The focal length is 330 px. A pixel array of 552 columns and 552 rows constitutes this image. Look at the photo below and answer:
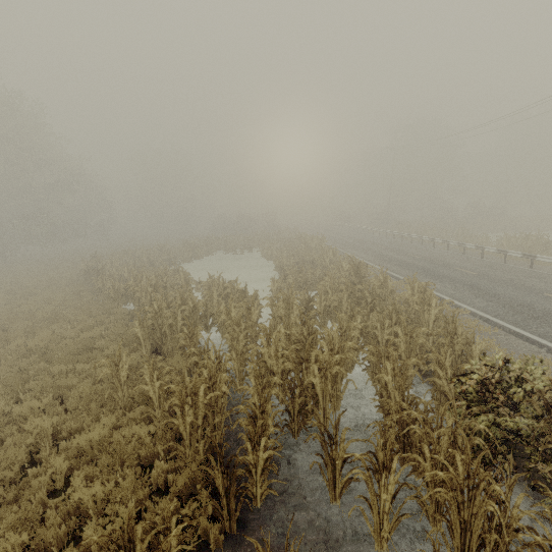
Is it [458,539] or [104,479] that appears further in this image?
[104,479]

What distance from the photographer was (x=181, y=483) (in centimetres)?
536

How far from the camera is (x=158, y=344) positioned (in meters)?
11.3

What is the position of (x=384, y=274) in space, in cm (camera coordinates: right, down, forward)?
(412, -6, 1219)

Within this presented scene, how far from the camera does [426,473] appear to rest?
3886mm

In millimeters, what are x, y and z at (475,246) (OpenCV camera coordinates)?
(14134, -2069, 22550)

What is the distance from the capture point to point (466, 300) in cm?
1325

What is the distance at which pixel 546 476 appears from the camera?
526cm

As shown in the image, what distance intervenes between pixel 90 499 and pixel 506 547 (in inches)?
230

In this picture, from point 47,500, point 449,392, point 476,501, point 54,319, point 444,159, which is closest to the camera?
point 476,501

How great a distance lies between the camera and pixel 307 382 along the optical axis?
6.44 m

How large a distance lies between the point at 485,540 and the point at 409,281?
7.94 m

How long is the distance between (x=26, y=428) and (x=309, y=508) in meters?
5.99

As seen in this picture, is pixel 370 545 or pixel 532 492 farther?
pixel 532 492

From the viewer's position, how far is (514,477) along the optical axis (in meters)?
3.81

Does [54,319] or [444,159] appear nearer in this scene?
[54,319]

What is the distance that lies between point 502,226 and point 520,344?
3479cm

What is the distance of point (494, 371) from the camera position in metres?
5.46

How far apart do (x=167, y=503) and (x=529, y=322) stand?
11.7 meters

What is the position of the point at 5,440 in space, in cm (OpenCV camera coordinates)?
(-580, 353, 729)

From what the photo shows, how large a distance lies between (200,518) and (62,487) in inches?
114

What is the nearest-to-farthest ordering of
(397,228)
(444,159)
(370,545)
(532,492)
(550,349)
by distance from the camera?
(370,545)
(532,492)
(550,349)
(397,228)
(444,159)
